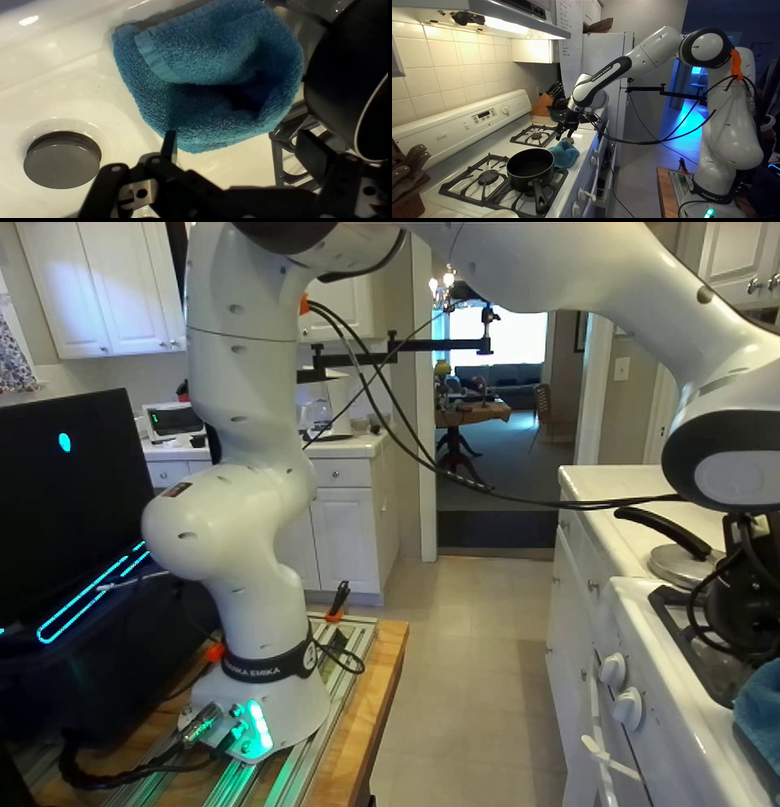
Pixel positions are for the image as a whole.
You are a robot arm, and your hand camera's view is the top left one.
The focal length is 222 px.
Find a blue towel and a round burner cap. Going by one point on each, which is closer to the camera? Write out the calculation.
Blue towel: at (206, 70), depth ≈ 18.5 cm
Round burner cap: at (62, 167), depth ≈ 26.8 cm
Compare the depths: 18.5 < 26.8
Answer: blue towel
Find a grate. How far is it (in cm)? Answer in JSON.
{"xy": [276, 160], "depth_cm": 40.2}
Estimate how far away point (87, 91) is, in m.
0.242
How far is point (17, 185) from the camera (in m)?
0.293
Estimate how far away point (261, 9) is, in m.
0.178
